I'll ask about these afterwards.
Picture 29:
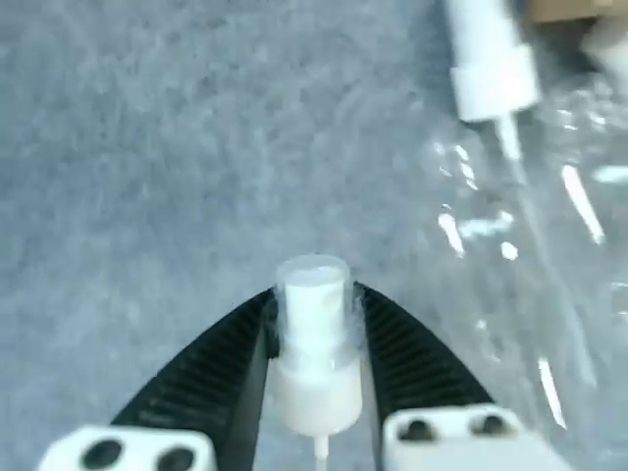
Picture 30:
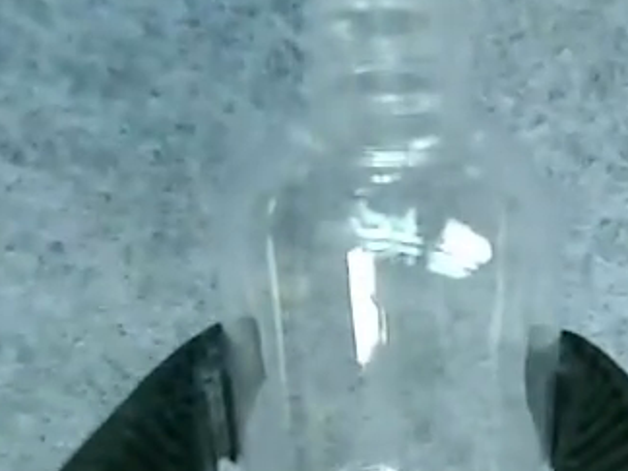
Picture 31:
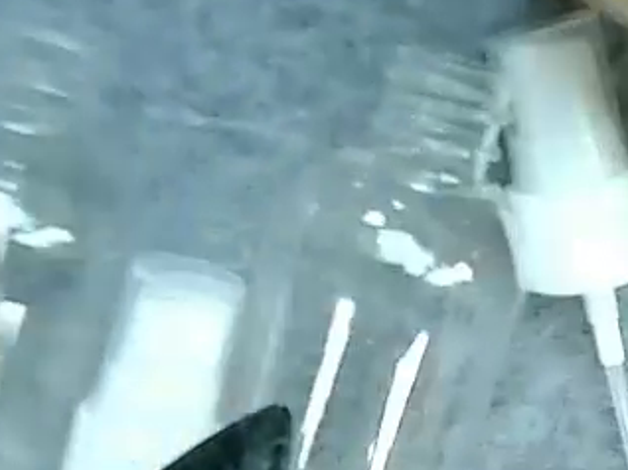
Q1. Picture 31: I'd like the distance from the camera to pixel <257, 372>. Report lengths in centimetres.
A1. 16 cm

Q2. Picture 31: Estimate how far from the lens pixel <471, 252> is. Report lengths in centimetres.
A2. 15 cm

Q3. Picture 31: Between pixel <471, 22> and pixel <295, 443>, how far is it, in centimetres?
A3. 8 cm

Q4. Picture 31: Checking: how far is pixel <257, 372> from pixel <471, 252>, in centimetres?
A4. 5 cm

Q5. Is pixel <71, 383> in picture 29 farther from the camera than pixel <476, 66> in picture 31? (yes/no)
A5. Yes

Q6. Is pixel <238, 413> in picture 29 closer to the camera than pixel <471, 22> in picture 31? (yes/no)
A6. Yes

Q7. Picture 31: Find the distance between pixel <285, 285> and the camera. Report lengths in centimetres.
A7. 16 cm

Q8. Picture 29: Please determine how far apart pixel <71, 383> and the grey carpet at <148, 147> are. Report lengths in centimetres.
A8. 12 cm

